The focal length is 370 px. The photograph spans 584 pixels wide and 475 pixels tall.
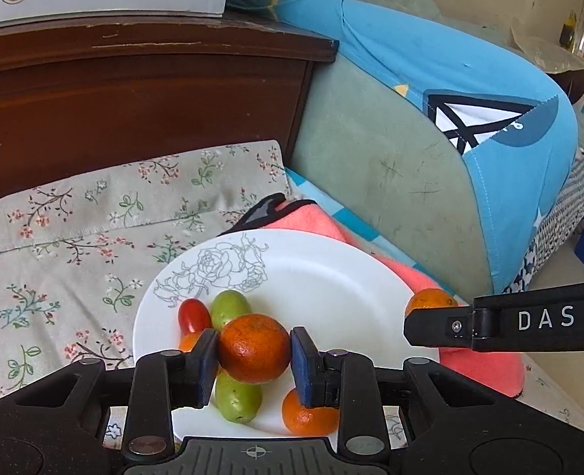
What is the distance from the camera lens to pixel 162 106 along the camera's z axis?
12.93 inches

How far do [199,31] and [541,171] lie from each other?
0.329 m

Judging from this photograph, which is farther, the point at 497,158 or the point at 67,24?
the point at 497,158

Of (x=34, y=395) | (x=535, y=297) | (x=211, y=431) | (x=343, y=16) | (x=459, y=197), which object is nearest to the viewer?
(x=34, y=395)

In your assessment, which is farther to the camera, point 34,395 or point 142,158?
point 142,158

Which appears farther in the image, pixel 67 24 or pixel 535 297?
pixel 67 24

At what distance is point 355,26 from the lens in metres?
0.382

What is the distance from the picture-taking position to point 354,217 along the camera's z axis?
437 millimetres

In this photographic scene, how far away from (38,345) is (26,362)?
0.59 inches

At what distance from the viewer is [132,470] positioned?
0.155 feet

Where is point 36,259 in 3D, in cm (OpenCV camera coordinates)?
(-20.5, 1.7, 24.9)

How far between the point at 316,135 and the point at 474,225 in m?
0.232

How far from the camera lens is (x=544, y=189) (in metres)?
0.279

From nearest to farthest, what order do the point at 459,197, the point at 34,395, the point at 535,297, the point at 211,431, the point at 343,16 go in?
the point at 34,395, the point at 535,297, the point at 211,431, the point at 459,197, the point at 343,16

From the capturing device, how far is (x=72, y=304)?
0.225 meters

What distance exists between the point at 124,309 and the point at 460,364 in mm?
251

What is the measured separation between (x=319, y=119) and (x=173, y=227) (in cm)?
24.1

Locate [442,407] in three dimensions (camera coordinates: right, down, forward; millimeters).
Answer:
(33, 36, 70)

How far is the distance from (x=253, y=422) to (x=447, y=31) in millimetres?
383

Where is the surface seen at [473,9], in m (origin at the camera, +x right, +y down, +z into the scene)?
(0.728, -0.886, 1.128)

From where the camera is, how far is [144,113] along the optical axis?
32.0 centimetres

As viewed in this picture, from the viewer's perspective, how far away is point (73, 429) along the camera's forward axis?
56 mm

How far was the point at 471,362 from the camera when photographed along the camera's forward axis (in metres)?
0.253
